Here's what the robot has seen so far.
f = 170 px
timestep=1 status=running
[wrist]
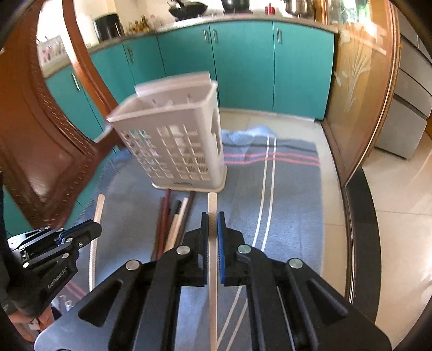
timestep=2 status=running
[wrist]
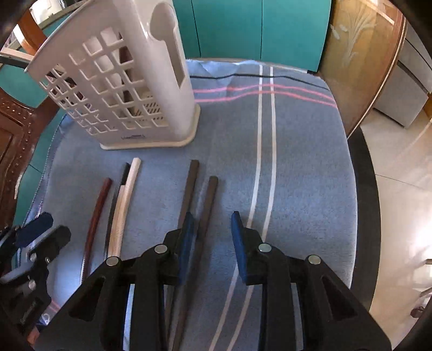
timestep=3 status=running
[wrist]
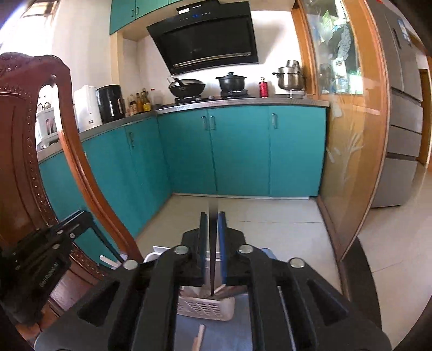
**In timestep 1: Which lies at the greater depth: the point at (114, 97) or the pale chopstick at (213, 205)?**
The point at (114, 97), by depth.

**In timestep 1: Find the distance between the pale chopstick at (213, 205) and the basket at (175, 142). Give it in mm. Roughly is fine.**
Somewhere around 95 mm.

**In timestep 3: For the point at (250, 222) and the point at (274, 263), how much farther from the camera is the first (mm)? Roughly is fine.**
About 1035 mm.

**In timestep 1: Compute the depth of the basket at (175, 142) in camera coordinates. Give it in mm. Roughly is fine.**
Estimated at 191 mm.

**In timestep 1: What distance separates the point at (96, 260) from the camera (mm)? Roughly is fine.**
The camera is 199 mm from the point at (96, 260).

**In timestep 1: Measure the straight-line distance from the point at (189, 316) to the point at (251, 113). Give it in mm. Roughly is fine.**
That's roughly 1332 mm.

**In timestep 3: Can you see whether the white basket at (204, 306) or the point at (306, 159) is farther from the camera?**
The point at (306, 159).

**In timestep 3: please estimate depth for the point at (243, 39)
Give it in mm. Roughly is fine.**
I'd say 1047 mm.

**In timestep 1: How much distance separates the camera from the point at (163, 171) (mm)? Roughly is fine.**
That's 244 mm.

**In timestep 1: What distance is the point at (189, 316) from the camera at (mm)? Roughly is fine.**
Roughly 145 mm.

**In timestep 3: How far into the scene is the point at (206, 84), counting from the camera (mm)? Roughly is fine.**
About 1462 mm from the camera.

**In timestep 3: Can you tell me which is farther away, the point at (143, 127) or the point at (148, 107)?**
It's the point at (148, 107).

